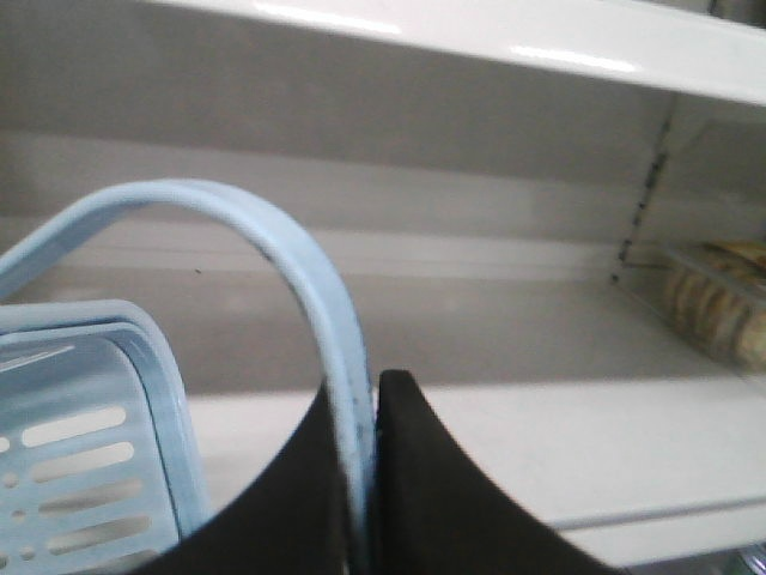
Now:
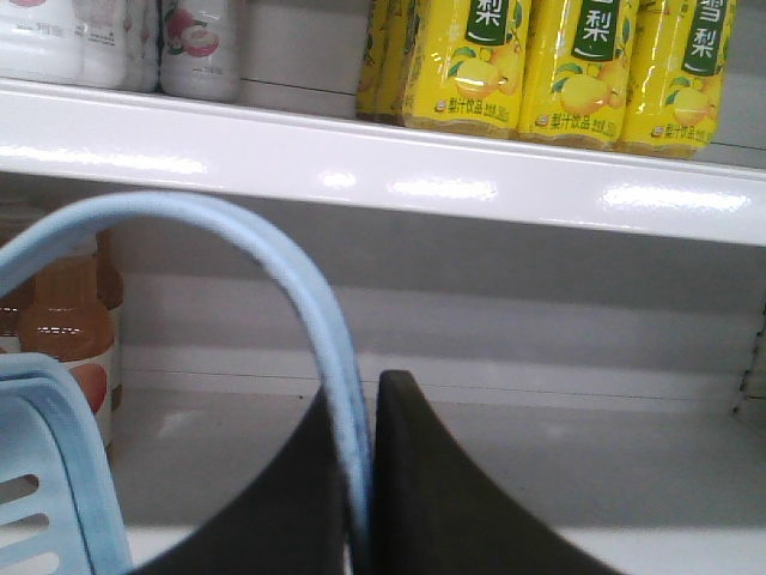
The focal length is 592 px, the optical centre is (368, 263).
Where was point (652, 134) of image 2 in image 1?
out of view
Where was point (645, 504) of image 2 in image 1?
[530, 361]
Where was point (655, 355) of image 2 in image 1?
[546, 226]
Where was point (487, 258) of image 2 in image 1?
[388, 128]
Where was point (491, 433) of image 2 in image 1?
[390, 305]
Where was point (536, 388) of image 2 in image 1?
[435, 262]
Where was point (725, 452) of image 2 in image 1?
[603, 313]
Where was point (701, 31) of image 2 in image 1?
out of view
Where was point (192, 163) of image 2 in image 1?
out of view
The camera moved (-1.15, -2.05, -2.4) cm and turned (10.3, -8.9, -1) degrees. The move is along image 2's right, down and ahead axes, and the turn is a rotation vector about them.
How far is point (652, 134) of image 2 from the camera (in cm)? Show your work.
Same point in image 1: out of view, so can't triangulate
Depth ≈ 33.9 cm
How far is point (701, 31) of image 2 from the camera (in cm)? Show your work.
Same point in image 1: out of view, so can't triangulate
Depth ≈ 32.6 cm
